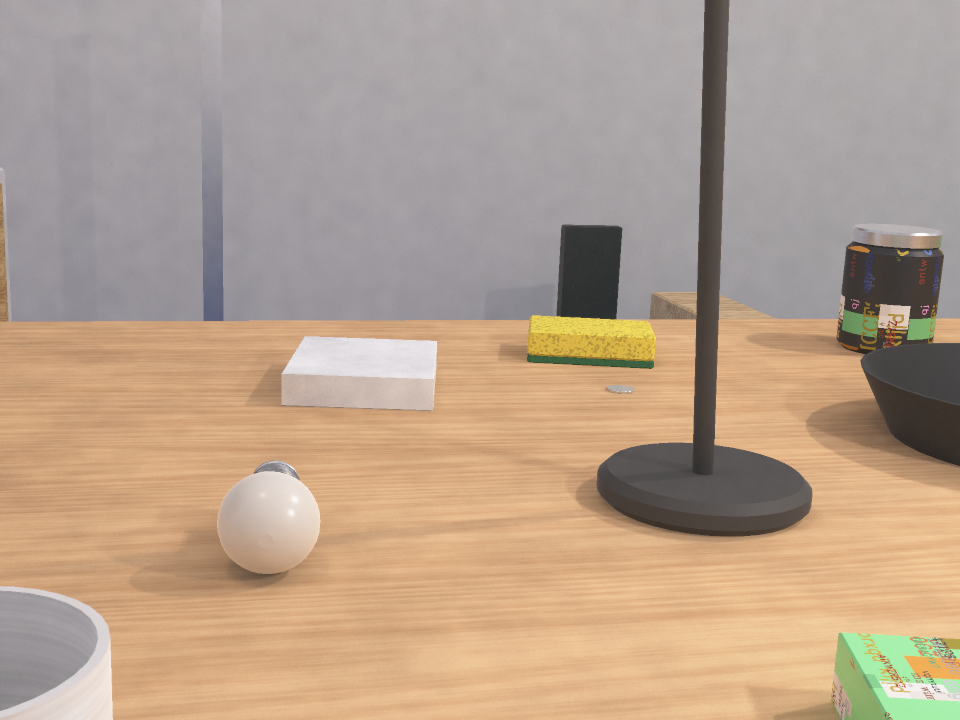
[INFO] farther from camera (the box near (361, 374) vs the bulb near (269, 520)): box
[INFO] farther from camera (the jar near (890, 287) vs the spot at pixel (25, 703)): jar near (890, 287)
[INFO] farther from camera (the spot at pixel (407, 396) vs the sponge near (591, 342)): sponge near (591, 342)
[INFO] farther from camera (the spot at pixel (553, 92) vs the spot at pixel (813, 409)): spot at pixel (553, 92)
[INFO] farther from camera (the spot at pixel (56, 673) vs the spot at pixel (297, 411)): spot at pixel (297, 411)
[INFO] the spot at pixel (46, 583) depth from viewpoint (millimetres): 535
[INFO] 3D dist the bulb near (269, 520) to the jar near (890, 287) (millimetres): 720
